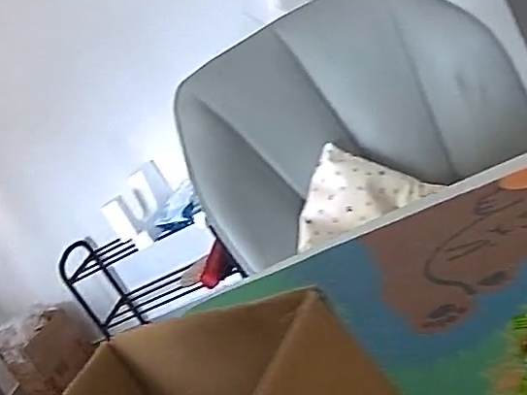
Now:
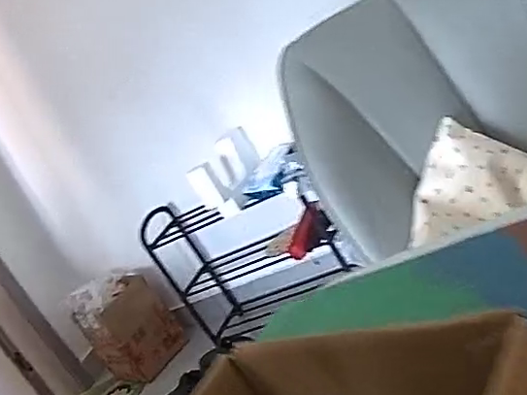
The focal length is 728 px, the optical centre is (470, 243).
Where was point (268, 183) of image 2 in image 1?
[179, 215]
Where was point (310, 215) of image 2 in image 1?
[220, 245]
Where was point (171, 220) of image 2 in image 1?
[88, 254]
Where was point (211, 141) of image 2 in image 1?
[124, 175]
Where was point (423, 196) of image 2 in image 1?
[307, 217]
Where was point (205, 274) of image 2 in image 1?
[123, 306]
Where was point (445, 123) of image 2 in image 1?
[327, 149]
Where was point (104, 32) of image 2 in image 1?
[20, 71]
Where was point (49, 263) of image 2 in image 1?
out of view
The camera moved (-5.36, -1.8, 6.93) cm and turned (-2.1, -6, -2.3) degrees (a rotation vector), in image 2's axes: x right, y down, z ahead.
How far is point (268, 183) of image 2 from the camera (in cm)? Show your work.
Same point in image 1: (179, 215)
Lens distortion: too large to triangulate
Estimated depth ≈ 193.8 cm
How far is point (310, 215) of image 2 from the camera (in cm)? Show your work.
Same point in image 1: (220, 245)
Lens distortion: too large to triangulate
Estimated depth ≈ 205.5 cm
